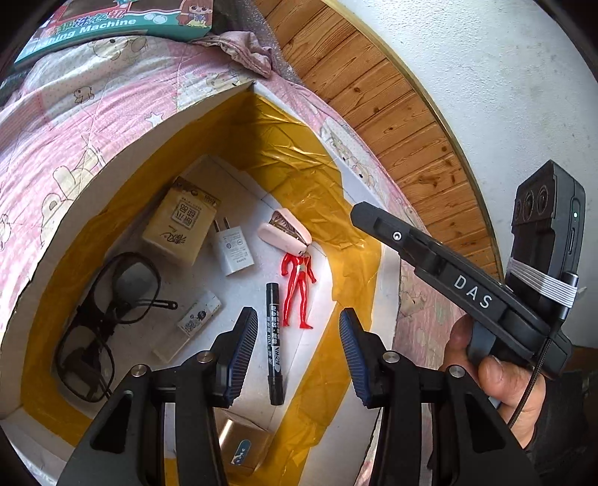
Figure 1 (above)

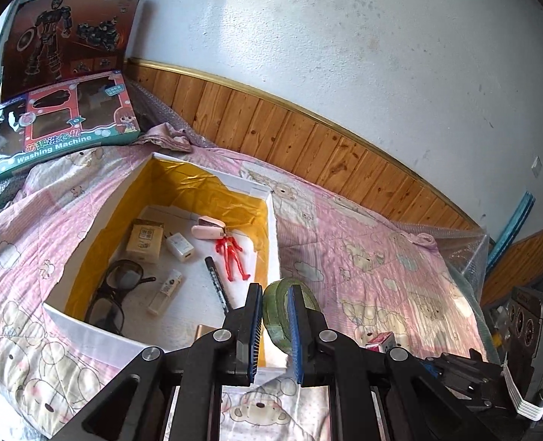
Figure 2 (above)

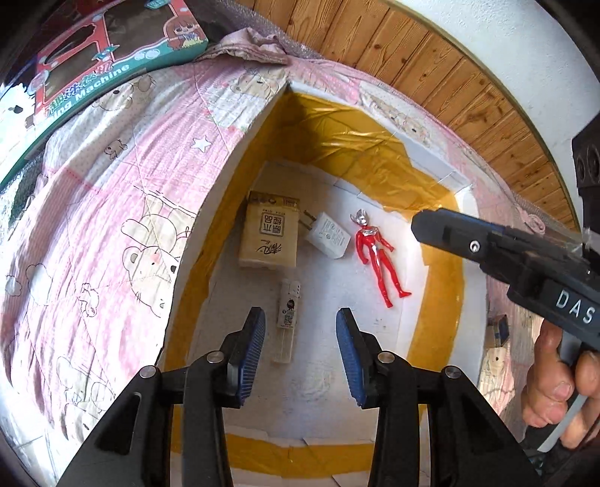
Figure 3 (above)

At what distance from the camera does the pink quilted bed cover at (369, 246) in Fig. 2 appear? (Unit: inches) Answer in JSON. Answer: {"answer_in": 25.3}
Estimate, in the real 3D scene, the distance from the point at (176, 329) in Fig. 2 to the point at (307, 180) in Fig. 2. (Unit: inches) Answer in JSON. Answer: {"answer_in": 24.9}
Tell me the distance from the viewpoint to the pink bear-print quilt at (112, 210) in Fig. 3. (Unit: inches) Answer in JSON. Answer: {"answer_in": 7.9}
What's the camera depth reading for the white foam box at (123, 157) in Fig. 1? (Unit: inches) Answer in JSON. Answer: {"answer_in": 3.4}
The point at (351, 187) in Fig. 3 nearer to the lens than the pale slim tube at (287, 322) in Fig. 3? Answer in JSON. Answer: {"answer": false}
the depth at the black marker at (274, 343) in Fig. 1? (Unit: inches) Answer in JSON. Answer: {"answer_in": 9.0}
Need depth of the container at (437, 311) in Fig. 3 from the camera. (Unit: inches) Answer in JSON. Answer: {"answer_in": 8.1}
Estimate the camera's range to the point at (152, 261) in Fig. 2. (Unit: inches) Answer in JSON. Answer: {"answer_in": 12.9}
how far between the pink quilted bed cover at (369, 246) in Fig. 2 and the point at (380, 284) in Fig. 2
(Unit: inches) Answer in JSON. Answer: {"answer_in": 5.9}
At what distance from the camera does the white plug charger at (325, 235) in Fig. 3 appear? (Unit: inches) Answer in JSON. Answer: {"answer_in": 9.4}
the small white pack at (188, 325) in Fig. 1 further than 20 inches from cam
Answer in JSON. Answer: {"answer": false}
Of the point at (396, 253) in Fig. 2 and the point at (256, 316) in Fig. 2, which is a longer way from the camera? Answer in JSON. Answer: {"answer": "point at (396, 253) in Fig. 2"}
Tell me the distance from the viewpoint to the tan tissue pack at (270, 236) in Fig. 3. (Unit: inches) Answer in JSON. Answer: {"answer_in": 8.5}
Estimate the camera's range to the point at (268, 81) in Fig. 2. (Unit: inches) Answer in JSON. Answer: {"answer_in": 24.0}
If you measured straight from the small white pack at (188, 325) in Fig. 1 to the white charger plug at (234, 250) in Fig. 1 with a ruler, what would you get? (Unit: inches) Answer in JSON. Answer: {"answer_in": 3.3}
